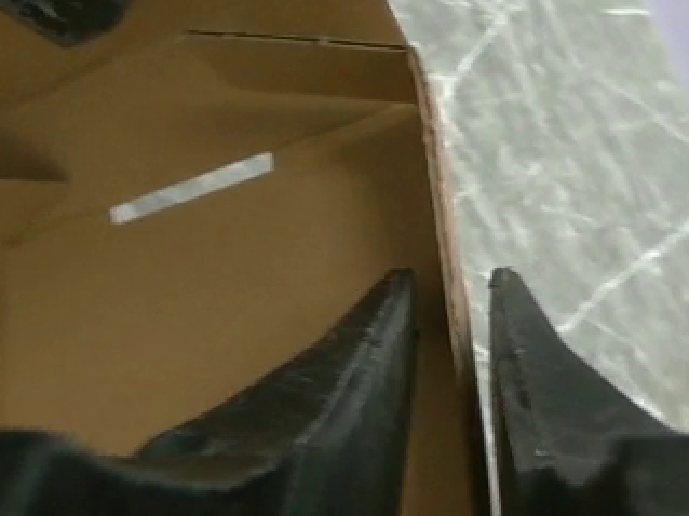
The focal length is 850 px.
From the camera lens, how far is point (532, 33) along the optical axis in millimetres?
439

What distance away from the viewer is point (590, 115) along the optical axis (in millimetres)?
465

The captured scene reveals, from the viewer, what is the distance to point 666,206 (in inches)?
20.00

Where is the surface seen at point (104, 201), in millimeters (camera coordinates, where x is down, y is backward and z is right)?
(-14, -212, -56)

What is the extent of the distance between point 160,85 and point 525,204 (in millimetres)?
257

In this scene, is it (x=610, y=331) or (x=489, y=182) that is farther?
(x=610, y=331)

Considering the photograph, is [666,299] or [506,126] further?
[666,299]

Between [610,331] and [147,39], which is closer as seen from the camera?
[147,39]

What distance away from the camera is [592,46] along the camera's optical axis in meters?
0.485

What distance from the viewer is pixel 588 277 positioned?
42.7 centimetres

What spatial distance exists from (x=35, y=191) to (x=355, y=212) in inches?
3.07

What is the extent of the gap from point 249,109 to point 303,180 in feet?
0.062

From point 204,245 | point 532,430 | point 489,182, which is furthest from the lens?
point 489,182

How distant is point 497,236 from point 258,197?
0.213m

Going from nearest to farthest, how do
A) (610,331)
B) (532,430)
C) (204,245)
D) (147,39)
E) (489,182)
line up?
(532,430) < (147,39) < (204,245) < (489,182) < (610,331)

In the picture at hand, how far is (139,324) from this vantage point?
19.7cm

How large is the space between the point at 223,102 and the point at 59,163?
4.3 centimetres

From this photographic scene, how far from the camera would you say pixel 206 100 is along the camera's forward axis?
0.181 metres

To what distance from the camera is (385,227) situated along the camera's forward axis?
170 millimetres

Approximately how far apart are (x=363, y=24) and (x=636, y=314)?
0.339m

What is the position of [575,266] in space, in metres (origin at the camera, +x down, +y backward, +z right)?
(0.005, -0.421, 0.117)

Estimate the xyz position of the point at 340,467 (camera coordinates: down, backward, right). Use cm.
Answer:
(2.1, -8.8, 0.0)

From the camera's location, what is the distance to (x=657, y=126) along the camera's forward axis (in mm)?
522
